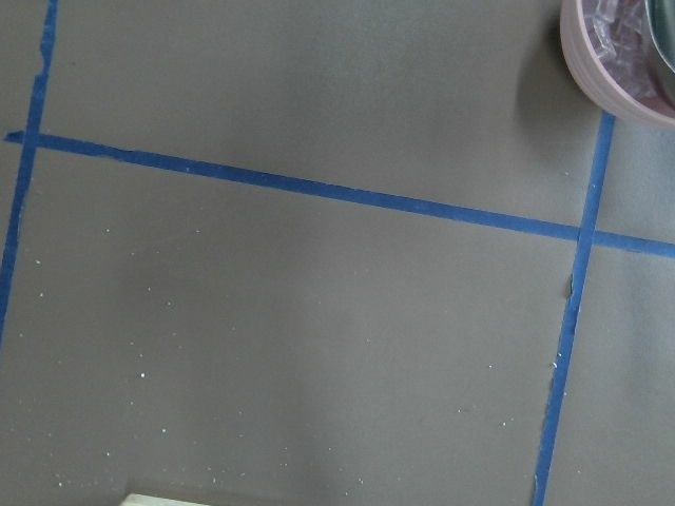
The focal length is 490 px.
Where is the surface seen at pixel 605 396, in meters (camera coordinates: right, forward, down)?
(0.193, 0.351, 0.105)

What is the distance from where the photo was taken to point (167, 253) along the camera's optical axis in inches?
13.64

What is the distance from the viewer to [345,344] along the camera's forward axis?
0.349 meters

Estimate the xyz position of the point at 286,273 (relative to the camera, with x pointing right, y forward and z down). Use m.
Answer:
(-0.037, 0.348, 0.016)

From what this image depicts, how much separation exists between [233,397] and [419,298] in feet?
0.494

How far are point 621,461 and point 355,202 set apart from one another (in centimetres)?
26.9

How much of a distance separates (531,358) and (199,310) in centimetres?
24.0

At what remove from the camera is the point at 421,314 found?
34.9 cm

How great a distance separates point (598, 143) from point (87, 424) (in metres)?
0.417

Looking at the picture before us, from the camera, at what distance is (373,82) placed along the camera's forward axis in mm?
346

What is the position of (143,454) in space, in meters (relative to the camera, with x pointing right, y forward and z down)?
(-0.140, 0.349, 0.146)

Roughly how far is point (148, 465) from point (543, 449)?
0.285 m

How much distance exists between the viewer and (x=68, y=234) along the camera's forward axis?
0.345 meters

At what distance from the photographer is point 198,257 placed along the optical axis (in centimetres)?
34.7

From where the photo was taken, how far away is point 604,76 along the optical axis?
27.8 cm

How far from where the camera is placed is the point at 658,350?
0.351 m

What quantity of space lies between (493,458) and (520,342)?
86 millimetres

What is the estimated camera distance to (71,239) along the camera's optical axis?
34.5 centimetres
